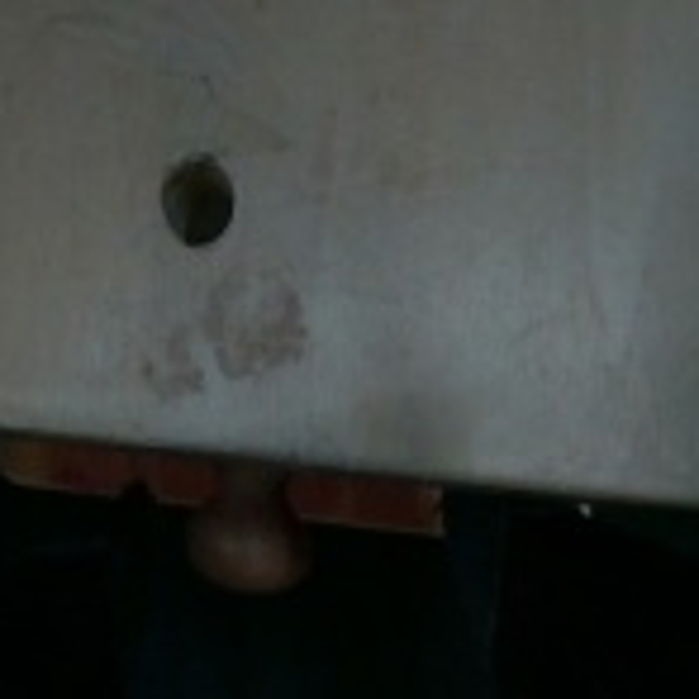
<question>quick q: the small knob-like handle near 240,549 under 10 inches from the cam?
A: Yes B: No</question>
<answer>A</answer>
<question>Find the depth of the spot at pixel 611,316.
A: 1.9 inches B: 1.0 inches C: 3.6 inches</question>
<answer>C</answer>
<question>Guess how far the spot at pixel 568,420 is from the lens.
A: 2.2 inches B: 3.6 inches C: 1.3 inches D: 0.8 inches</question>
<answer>B</answer>
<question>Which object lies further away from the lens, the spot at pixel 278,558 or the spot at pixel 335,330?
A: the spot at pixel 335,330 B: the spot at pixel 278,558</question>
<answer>B</answer>
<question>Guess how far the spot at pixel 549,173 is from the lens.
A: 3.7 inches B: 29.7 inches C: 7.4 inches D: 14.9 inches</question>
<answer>A</answer>
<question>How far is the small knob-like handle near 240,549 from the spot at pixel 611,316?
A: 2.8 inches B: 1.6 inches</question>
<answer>A</answer>
